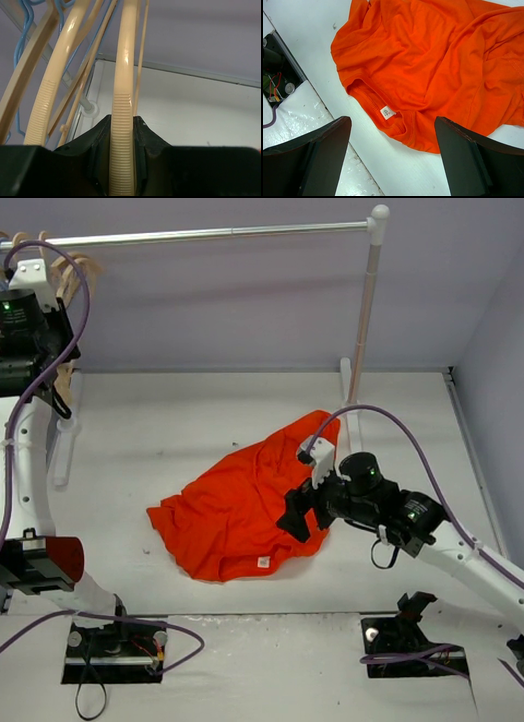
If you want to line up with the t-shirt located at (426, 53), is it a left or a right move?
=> right
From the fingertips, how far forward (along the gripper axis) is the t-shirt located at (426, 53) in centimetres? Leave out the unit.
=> 20.1
